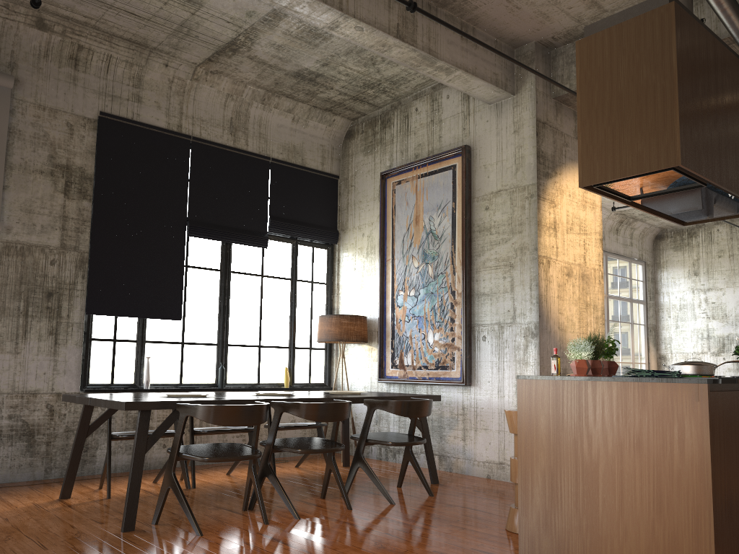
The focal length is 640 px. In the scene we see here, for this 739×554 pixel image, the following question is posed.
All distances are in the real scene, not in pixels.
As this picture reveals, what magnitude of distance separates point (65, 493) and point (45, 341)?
1945mm

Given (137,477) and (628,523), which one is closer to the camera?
(628,523)

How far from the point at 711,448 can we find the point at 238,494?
457 cm

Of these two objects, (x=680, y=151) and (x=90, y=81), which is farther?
(x=90, y=81)

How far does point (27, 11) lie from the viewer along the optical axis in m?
7.21

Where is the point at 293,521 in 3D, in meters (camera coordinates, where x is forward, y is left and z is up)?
(5.38, 0.64, -1.89)

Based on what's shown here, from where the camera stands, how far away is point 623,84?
13.4 ft

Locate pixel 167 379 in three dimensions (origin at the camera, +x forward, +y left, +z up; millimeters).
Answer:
(8329, 2626, -1061)

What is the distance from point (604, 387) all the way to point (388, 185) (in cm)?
604

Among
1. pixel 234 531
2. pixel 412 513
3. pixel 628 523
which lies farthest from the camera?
pixel 412 513

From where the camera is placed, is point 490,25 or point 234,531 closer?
point 234,531

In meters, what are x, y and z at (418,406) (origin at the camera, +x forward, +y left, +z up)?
(6.37, -0.48, -1.08)

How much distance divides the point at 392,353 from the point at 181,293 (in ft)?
9.83

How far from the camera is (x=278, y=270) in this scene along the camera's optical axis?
9.60m

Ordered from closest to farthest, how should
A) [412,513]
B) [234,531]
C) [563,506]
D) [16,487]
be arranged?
1. [563,506]
2. [234,531]
3. [412,513]
4. [16,487]

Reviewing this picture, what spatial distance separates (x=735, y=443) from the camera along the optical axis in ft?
12.1

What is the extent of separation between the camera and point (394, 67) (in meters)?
8.49

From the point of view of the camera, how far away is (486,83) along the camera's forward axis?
757cm

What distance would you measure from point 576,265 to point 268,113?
4.94 metres

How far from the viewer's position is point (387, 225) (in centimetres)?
939

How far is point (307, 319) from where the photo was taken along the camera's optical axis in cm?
989

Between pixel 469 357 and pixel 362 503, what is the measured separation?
2.60 meters

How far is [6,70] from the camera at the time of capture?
7.24 m
